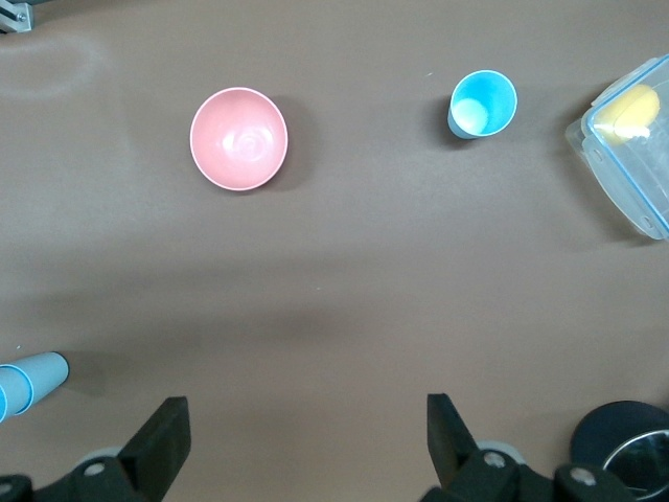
[INFO] the spot at column 480, row 438 depth (cm): 60
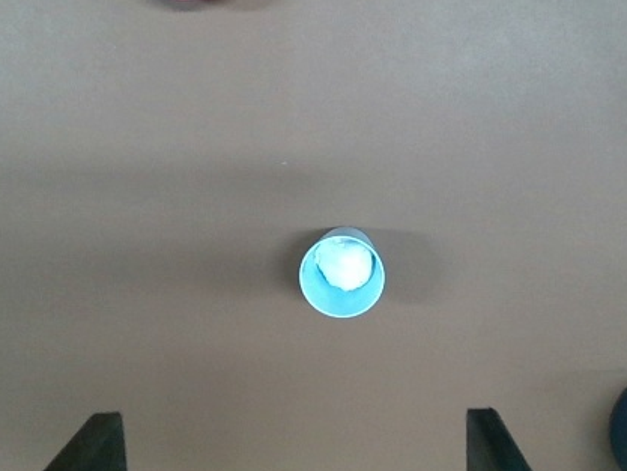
[INFO] the spot at column 149, row 148 depth (cm): 60
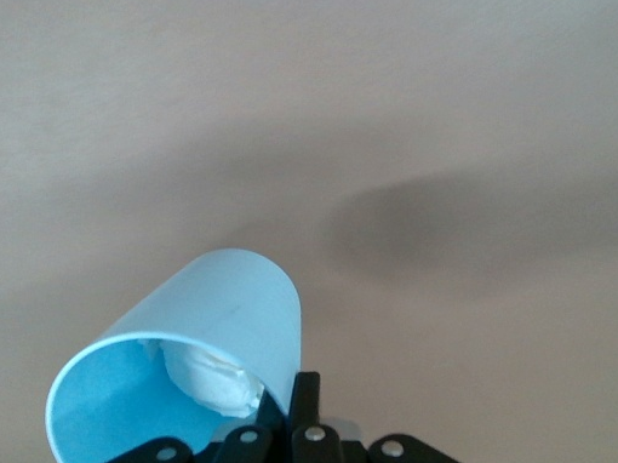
[INFO] the spot at column 402, row 57 depth (cm): 24
